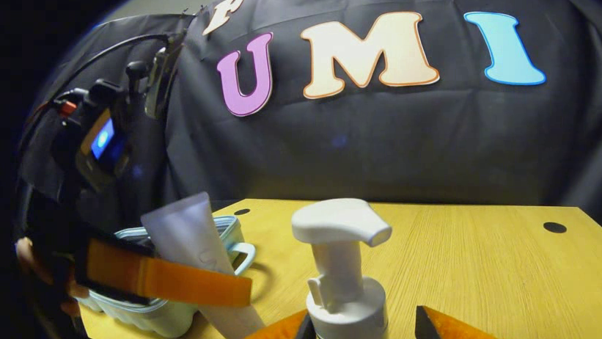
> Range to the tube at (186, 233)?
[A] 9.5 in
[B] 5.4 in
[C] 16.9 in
B
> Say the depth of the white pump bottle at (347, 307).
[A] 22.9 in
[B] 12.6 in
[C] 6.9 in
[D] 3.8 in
D
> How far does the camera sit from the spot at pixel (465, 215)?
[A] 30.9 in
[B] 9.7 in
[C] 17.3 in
C
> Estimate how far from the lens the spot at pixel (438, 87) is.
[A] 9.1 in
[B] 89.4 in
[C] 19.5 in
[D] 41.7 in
C
